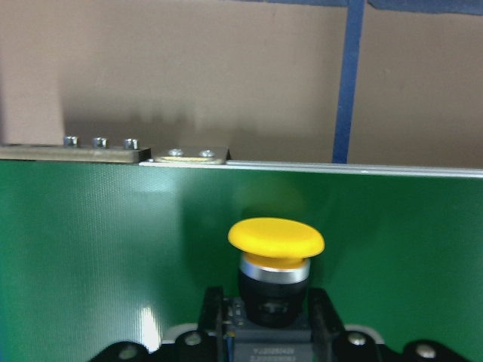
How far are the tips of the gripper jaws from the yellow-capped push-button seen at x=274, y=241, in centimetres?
3.8
